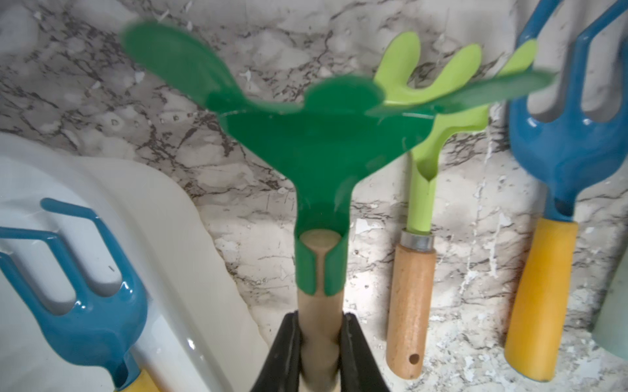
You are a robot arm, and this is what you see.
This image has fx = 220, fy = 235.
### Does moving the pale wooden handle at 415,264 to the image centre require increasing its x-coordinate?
no

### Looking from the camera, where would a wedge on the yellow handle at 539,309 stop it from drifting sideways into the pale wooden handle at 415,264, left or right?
left

